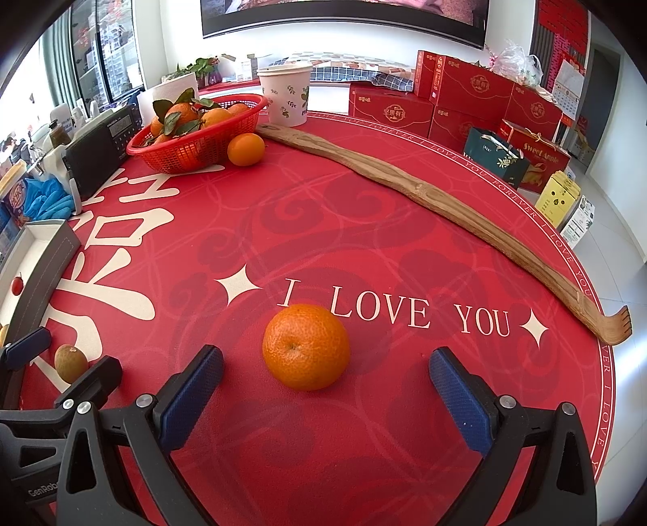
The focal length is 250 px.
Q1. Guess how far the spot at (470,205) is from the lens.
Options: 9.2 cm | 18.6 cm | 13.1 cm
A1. 18.6 cm

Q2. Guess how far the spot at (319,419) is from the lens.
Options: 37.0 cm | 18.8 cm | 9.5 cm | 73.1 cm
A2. 9.5 cm

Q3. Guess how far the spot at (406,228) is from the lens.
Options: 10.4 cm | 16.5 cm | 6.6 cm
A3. 16.5 cm

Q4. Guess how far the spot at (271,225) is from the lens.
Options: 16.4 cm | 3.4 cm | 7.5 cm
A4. 16.4 cm

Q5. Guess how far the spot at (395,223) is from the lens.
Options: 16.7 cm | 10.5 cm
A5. 16.7 cm

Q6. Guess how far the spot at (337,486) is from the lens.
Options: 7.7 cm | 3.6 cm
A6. 7.7 cm

